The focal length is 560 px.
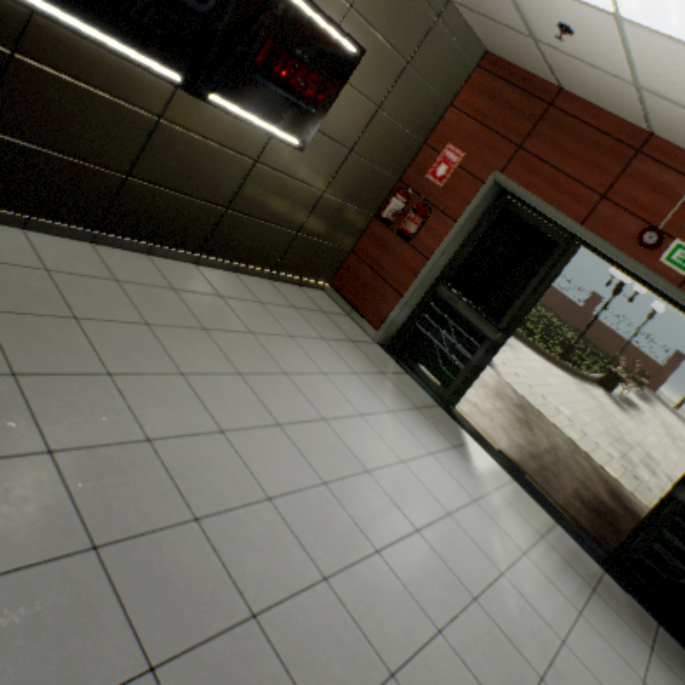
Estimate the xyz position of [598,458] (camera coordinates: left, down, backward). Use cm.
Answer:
(-465, 203, -1020)

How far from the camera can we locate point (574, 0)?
10.7 ft

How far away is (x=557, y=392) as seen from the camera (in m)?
12.9

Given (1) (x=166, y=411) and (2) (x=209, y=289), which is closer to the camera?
(1) (x=166, y=411)

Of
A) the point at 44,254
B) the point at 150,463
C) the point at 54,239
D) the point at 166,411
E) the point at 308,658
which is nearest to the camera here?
the point at 308,658

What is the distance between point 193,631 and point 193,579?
220 millimetres

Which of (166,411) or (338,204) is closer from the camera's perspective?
(166,411)

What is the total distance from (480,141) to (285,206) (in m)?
2.20

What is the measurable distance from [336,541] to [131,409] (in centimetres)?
131

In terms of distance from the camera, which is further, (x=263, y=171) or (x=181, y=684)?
(x=263, y=171)

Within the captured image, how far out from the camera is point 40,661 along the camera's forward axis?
192 centimetres

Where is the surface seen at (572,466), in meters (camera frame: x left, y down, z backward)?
(-2.75, 1.44, -6.74)

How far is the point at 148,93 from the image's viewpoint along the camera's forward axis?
12.3 feet

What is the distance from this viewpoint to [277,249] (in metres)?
5.71

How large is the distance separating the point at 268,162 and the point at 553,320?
2256cm

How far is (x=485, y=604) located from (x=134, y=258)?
11.6 ft

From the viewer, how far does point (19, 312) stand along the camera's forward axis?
3171 mm

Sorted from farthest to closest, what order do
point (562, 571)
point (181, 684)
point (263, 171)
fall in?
point (263, 171)
point (562, 571)
point (181, 684)

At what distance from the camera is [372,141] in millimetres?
5499

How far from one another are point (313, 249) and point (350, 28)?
2374 millimetres

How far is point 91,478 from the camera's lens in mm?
2572

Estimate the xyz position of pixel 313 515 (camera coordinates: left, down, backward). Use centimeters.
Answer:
(15, 94, -326)

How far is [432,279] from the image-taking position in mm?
6117
